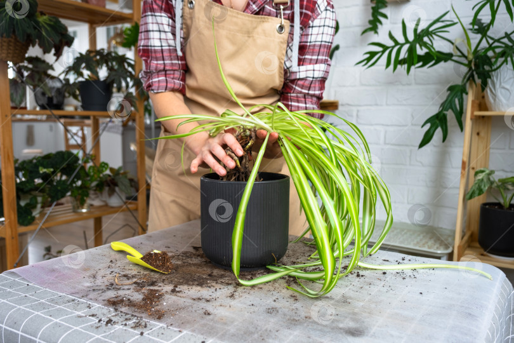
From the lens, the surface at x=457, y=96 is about 6.9 ft away.
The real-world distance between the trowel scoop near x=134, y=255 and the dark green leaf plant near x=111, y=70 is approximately 5.3 ft.
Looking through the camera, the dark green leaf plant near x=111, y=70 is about 8.7 ft away.
